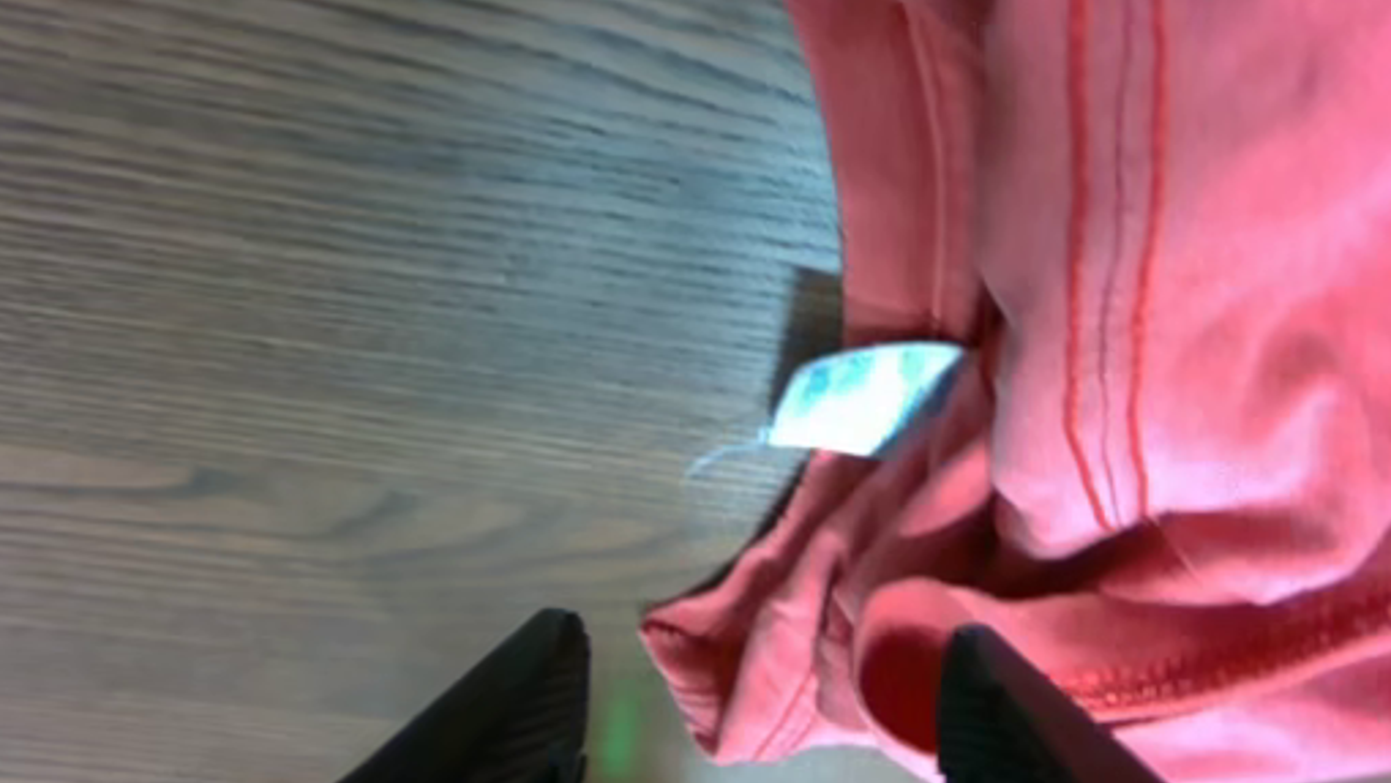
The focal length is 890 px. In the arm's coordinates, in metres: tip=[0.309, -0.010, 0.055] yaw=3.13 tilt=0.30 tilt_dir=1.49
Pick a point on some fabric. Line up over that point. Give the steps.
Fabric: at (1231, 80)
Spot straight below the gripper: (774, 279)
Offset right in the picture: about 0.055 m
Offset up in the picture: about 0.042 m
Picture right, in the arm's axes = (cos(yaw), sin(yaw)) = (cos(3.13), sin(3.13)) = (-1.000, 0.012)
Picture up, in the arm's axes = (-sin(yaw), cos(yaw)) = (-0.012, -1.000)
Move = offset right * picture right + offset up * picture up = 0.055 * (-1.000, 0.012) + 0.042 * (-0.012, -1.000) = (-0.056, -0.041) m
Target = tip + move = (0.309, -0.010) + (-0.056, -0.041) = (0.253, -0.051) m
Distance to move = sqrt((-0.056)^2 + (-0.041)^2) = 0.069 m
Already lined up (within 0.02 m)? 0.069 >= 0.02, so no
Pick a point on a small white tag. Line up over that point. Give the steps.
Small white tag: at (860, 391)
Spot straight below the gripper: (774, 279)
Offset right in the picture: about 0.015 m
Offset up in the picture: about -0.023 m
Picture right, in the arm's axes = (cos(yaw), sin(yaw)) = (cos(3.13), sin(3.13)) = (-1.000, 0.012)
Picture up, in the arm's axes = (-sin(yaw), cos(yaw)) = (-0.012, -1.000)
Move = offset right * picture right + offset up * picture up = 0.015 * (-1.000, 0.012) + (-0.023) * (-0.012, -1.000) = (-0.015, 0.023) m
Target = tip + move = (0.309, -0.010) + (-0.015, 0.023) = (0.294, 0.013) m
Distance to move = sqrt((-0.015)^2 + 0.023^2) = 0.027 m
Already lined up (within 0.02 m)? 0.027 >= 0.02, so no
